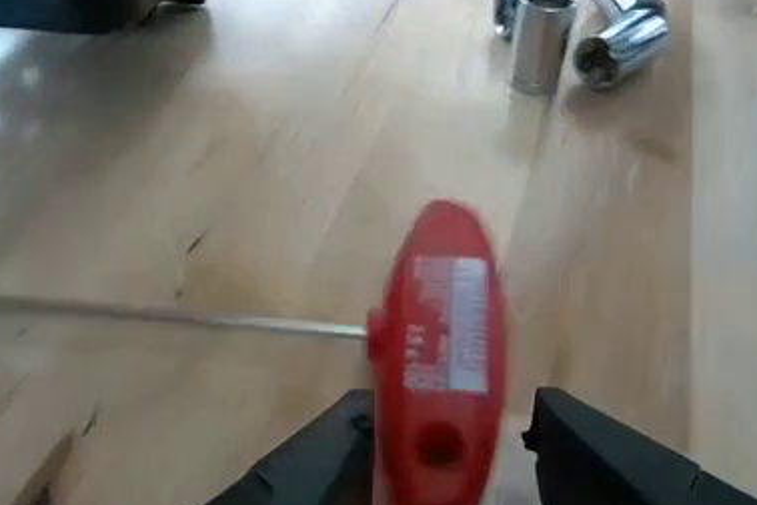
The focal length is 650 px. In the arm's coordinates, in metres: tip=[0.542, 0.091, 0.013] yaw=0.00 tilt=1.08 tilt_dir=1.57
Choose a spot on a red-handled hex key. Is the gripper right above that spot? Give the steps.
Red-handled hex key: pixel (439, 351)
Going straight down, the gripper lands at: (462, 419)
Gap right in the image ≈ -0.003 m
Gap up in the image ≈ 0.014 m
Image right, in the arm's axes = (cos(yaw), sin(yaw)) = (cos(0.00), sin(0.00)) = (1.000, 0.000)
Image up, in the arm's axes = (-sin(yaw), cos(yaw)) = (0.000, 1.000)
Move = gap right * image right + gap up * image up = -0.003 * (1.000, 0.000) + 0.014 * (0.000, 1.000) = (-0.003, 0.014) m
Goal = tip + move = (0.542, 0.091) + (-0.003, 0.014) = (0.539, 0.105) m
Length of the move = sqrt((-0.003)^2 + 0.014^2) = 0.014 m
Lined up (within 0.02 m)? 0.014 < 0.02, so yes
